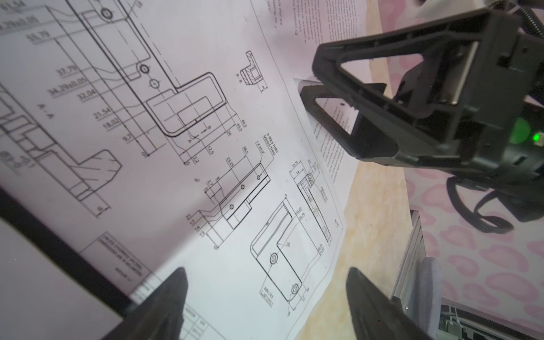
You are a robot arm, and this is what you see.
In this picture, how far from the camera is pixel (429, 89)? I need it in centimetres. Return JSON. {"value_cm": 10.0}
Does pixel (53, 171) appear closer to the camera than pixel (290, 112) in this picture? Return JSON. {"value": true}
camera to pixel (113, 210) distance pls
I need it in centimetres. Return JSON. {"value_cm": 9.0}
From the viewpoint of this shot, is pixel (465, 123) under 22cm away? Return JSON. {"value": true}
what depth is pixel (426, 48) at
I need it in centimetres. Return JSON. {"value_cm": 10.0}
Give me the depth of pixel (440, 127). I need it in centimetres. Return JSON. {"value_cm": 9.3}
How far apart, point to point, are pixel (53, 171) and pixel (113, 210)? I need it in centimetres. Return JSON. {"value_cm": 2.6}
